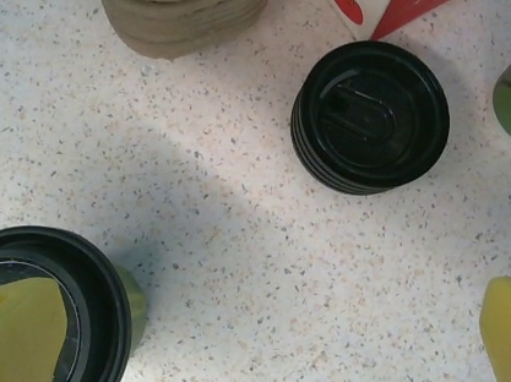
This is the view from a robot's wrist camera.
1. Would tapping the black lid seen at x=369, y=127 from the right move it closer to the middle of the image?
yes
2. If you stood where the camera is, facing the same way, which way, left or right, would you turn your head to look straight at the black lid?
right
